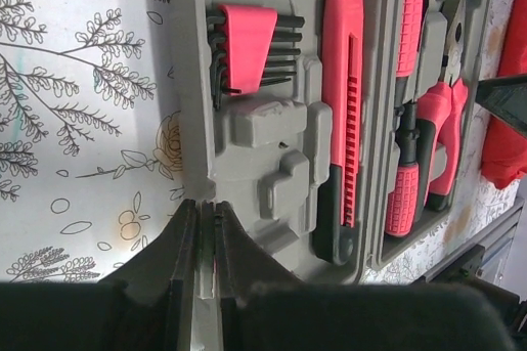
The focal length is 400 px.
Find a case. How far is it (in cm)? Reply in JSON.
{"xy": [256, 155], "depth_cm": 17.8}
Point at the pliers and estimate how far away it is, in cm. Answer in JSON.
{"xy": [440, 108], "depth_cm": 25.9}
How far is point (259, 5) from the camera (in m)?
0.163
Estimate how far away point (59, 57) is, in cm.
12.5
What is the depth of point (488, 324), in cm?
3.2
